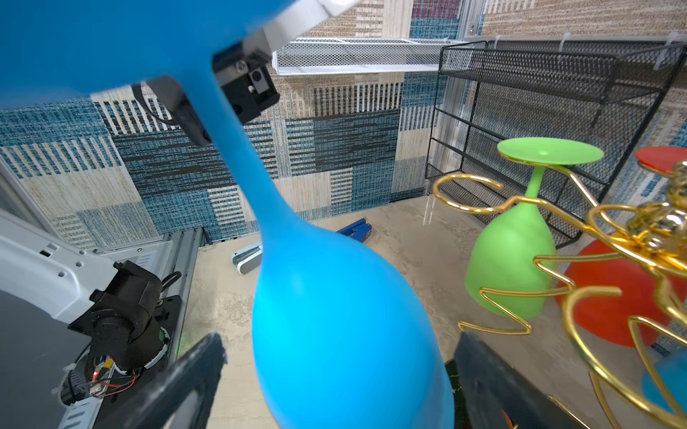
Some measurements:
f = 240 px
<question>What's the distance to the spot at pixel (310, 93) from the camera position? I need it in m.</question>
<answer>Approximately 0.578 m.</answer>
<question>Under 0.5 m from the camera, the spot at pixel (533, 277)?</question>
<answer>Yes.</answer>
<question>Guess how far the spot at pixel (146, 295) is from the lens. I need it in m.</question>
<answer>Looks like 0.325 m.</answer>
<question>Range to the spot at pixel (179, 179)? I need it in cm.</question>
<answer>Approximately 57.6 cm.</answer>
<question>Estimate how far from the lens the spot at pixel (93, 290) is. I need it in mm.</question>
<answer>It's 286 mm away.</answer>
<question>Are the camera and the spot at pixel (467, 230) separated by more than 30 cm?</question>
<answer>Yes.</answer>
